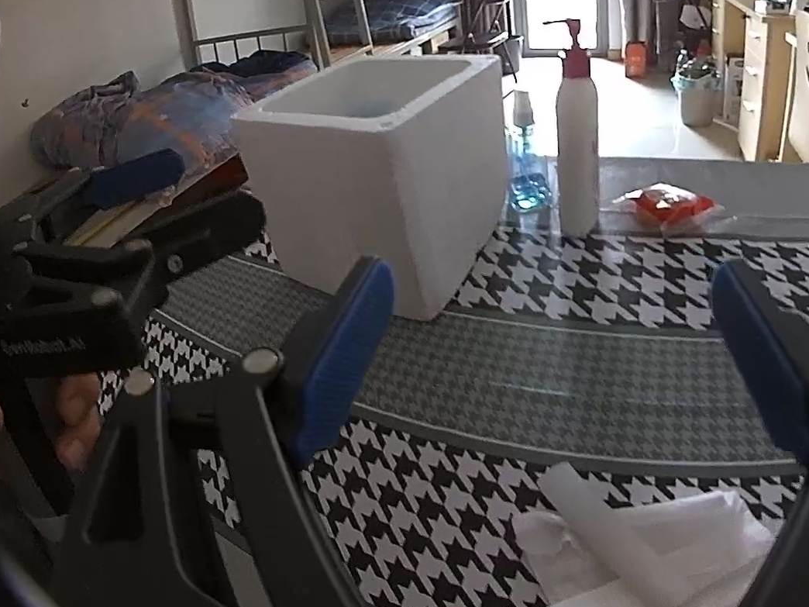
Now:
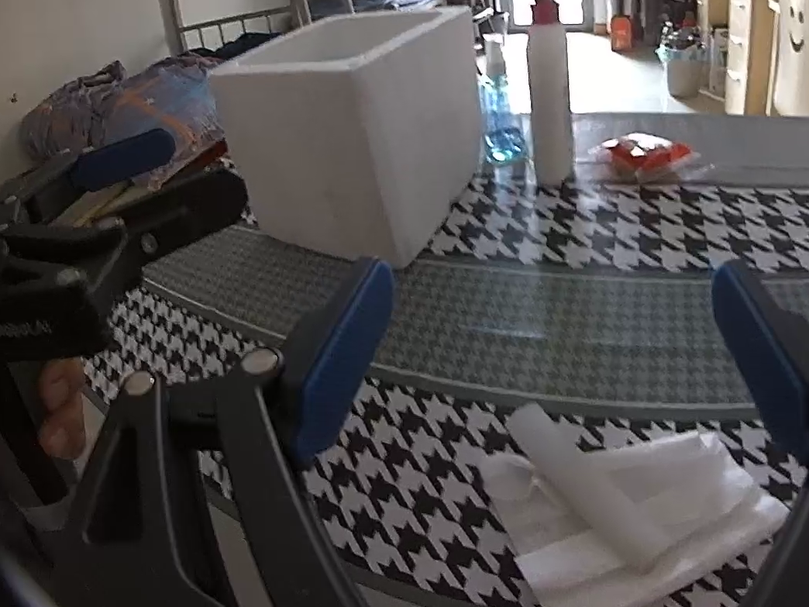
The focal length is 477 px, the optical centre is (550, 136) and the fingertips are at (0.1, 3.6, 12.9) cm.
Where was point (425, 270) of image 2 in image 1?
[452, 322]
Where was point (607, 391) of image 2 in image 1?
[634, 449]
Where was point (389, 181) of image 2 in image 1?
[420, 238]
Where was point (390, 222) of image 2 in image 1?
[419, 277]
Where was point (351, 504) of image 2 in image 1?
[385, 555]
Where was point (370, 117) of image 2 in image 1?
[401, 176]
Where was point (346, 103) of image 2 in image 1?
[378, 162]
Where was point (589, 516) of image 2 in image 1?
[616, 566]
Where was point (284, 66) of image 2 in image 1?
[314, 118]
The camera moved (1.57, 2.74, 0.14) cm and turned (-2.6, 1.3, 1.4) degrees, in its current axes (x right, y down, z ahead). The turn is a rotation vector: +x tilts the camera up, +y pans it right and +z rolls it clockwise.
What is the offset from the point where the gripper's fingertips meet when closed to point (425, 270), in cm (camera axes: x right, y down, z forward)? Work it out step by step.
Match in image 1: (452, 322)
Lens distortion: too large to triangulate
Depth by eye ≈ 33.9 cm
Right of the camera ≈ -9.4 cm
Down from the camera ≈ 10.0 cm
From the fingertips = (right, down, depth) - fingertips = (-9.4, 10.0, 33.9) - (0.1, 3.6, 12.9) = (-9.5, 6.4, 21.0) cm
Between the fingers? no
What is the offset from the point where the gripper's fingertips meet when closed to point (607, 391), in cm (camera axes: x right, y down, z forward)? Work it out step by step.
Match in image 1: (634, 449)
Lens distortion: too large to triangulate
Depth by eye ≈ 23.7 cm
Right of the camera ≈ 3.2 cm
Down from the camera ≈ 14.2 cm
From the fingertips = (right, down, depth) - fingertips = (3.2, 14.2, 23.7) - (0.1, 3.6, 12.9) = (3.1, 10.6, 10.8) cm
Between the fingers? no
